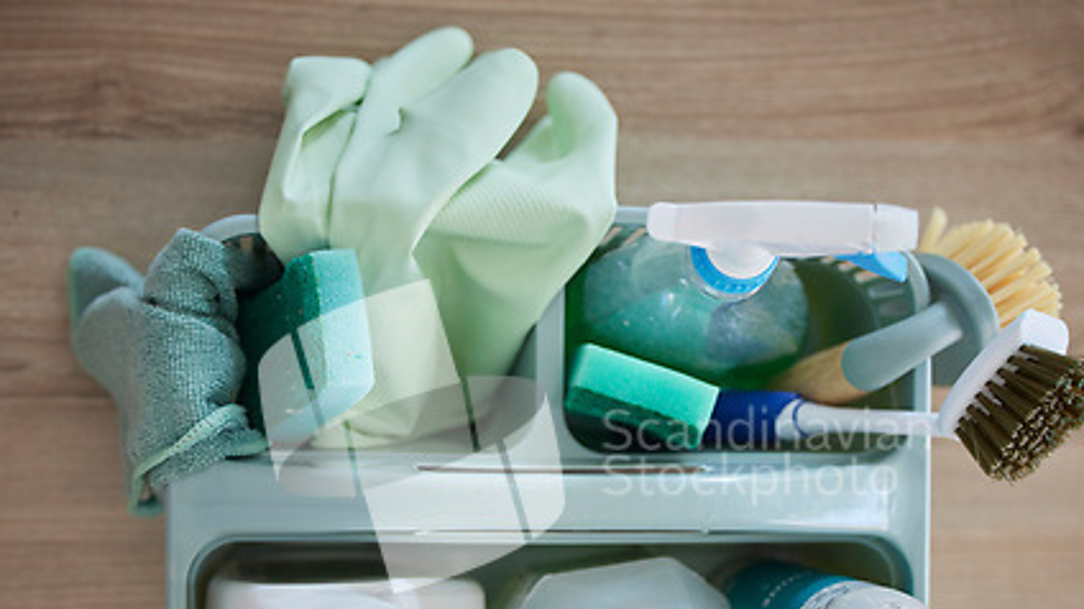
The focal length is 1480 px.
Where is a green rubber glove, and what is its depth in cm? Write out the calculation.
Pixel: (441, 208)
Opposite edges: (420, 433), (451, 29)
Apparent size = sqrt((451 - 420)**2 + (433 - 29)**2) = 405 px
Real size ~ 17.9 cm
Depth = focal length * real size / apparent size = 1480 * 17.9 / 405 = 65.4 cm
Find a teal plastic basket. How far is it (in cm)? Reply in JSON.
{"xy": [591, 528], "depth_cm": 64.6}
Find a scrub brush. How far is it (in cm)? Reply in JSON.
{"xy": [975, 408], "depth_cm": 62.4}
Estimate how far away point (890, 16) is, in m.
0.807
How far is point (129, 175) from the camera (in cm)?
77.2
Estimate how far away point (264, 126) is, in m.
0.779
